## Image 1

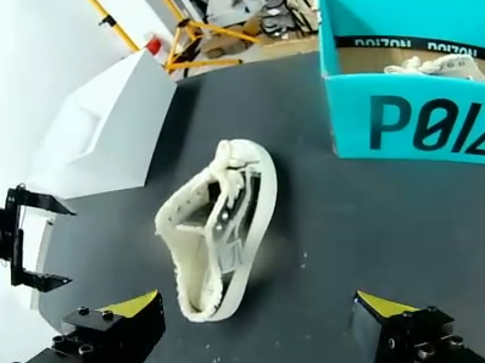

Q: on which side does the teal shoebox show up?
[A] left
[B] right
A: B
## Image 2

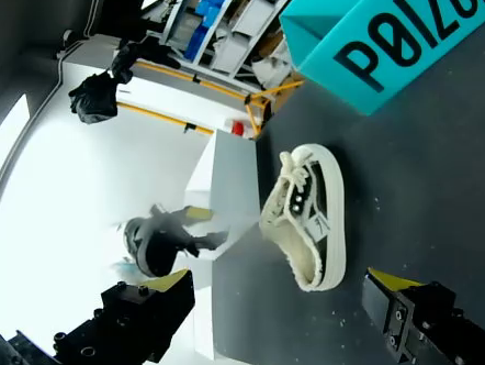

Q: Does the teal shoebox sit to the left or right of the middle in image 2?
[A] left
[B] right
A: B
